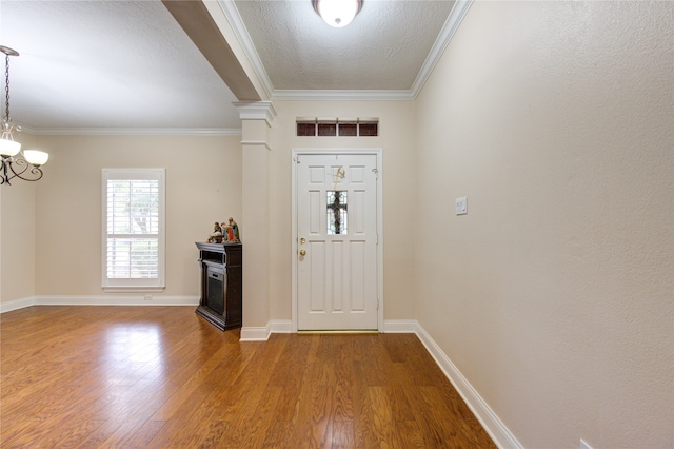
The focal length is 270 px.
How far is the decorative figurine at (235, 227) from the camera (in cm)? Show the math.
Edge pixels: (230, 216), (240, 241)
True span ≈ 37.4 cm
Span in the image = √((240 - 230)² + (241 - 216)²) = 27 px
Depth = focal length × true span / span in the image = 270 × 37.4 / 27 = 374.0 cm
